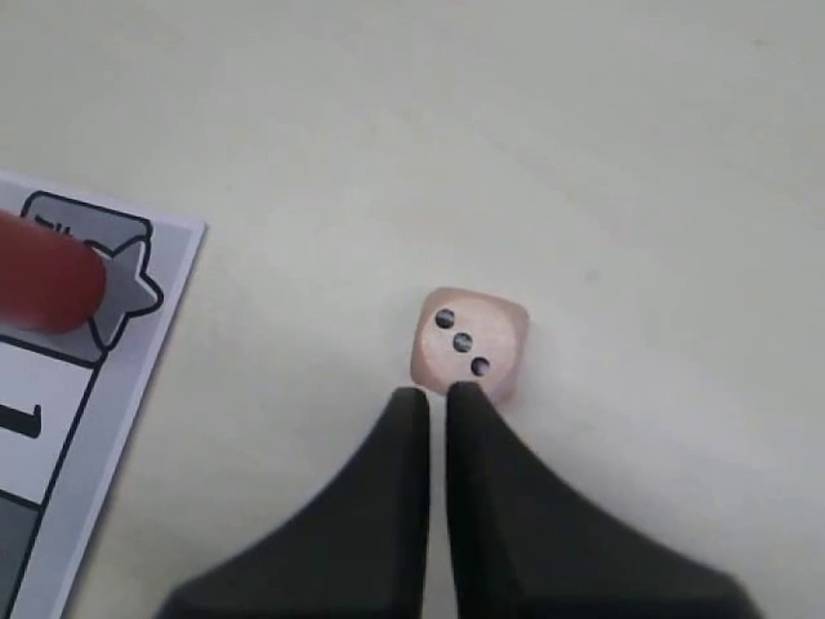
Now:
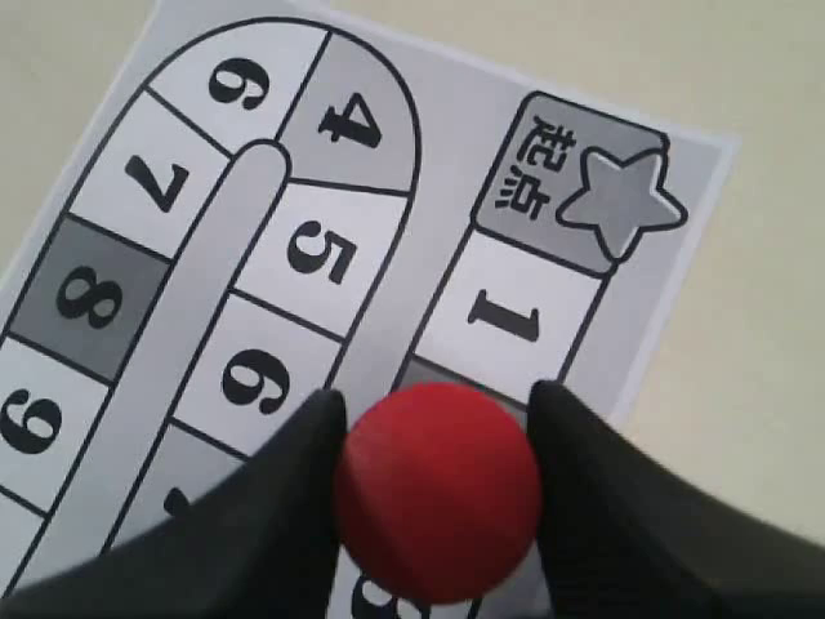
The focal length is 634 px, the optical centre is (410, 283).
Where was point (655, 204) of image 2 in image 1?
[138, 289]
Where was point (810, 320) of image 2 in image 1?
[271, 378]
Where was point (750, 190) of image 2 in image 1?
[223, 264]
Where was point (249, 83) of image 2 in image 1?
out of view
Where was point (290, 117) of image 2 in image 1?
out of view
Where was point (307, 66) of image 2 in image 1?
out of view
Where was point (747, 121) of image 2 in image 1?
[221, 199]
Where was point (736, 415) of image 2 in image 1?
[208, 478]
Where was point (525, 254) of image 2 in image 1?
[28, 353]
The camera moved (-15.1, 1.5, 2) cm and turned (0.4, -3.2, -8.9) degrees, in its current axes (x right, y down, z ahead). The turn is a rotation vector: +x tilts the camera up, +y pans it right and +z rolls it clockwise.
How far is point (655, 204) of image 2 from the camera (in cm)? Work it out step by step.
Same point in image 1: (138, 289)
Lens distortion: small
With the camera's turn undone = (138, 289) rotated by (-0.4, 3.2, 8.9) degrees = (181, 255)
Disparity in x = 181 − 655 = -474 px
Pixels from centre = 181 − 410 = -229 px
Depth = (focal length × move right − pixels from centre × move ahead) / disparity = (634 × (-15.1) − (-229) × 2) / (-474) = (-9573.4 − (-458)) / (-474) = -9115.4 / (-474) = 19.2 cm
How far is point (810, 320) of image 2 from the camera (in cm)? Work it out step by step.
Same point in image 1: (271, 378)
Lens distortion: small
With the camera's turn undone = (271, 378) rotated by (-0.4, 3.2, 8.9) degrees = (294, 362)
Disparity in x = 294 − 810 = -516 px
Pixels from centre = 294 − 410 = -116 px
Depth = (focal length × move right − pixels from centre × move ahead) / disparity = (634 × (-15.1) − (-116) × 2) / (-516) = (-9573.4 − (-232)) / (-516) = -9341.4 / (-516) = 18.1 cm
